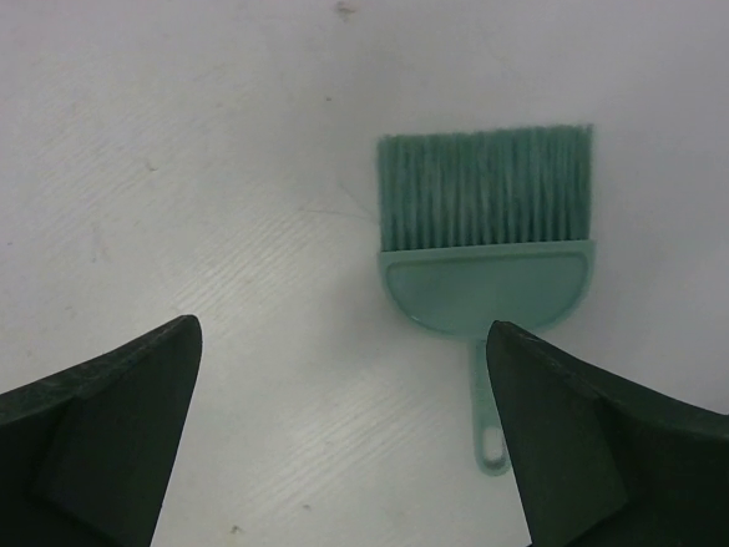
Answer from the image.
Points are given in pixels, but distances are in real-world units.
| measured distance the point at (379, 163) to the point at (242, 111) | 8.5 centimetres |
| depth to the point at (379, 163) | 27.9 centimetres |
| the point at (512, 408) camera depth | 12.9 centimetres |
| camera range to the point at (10, 10) | 28.1 centimetres |
